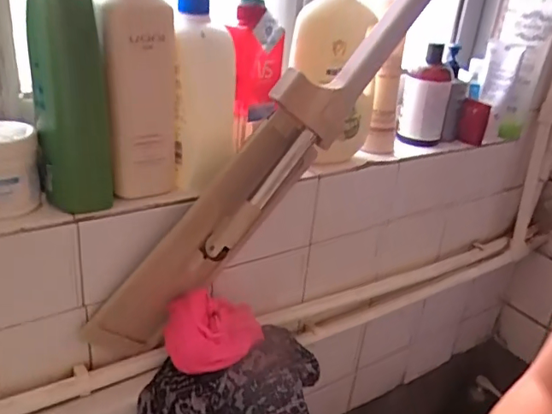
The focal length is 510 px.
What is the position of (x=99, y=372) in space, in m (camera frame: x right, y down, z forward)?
(-0.195, 0.183, 0.569)

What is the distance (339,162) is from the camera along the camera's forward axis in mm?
682

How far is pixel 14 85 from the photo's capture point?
0.531m

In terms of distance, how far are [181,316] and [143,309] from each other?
0.143 feet

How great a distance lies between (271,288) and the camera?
69.6cm

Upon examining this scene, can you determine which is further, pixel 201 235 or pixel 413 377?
pixel 413 377

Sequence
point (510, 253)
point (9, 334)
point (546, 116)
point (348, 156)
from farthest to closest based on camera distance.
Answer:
point (510, 253) > point (546, 116) > point (348, 156) > point (9, 334)

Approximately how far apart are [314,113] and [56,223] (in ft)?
0.901

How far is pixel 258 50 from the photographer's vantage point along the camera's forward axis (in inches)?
22.08

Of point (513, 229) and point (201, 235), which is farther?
point (513, 229)

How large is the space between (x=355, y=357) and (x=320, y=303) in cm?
20.9

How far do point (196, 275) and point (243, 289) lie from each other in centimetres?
9.8

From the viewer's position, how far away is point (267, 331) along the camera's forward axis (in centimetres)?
63.6

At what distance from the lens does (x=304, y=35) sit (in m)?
0.586

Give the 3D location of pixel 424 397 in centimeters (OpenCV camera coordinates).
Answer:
(32.1, 41.2, 111.5)

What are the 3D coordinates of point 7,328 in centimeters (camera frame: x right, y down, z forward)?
(-26.2, 11.9, 50.3)

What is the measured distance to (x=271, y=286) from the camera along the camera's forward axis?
2.281 feet

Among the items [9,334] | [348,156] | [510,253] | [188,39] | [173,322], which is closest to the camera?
[188,39]

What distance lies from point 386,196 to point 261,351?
0.299 meters

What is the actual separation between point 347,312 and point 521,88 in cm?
44.3

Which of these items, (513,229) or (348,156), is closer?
(348,156)

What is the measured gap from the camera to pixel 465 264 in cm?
91.6

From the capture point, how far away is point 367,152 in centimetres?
71.8
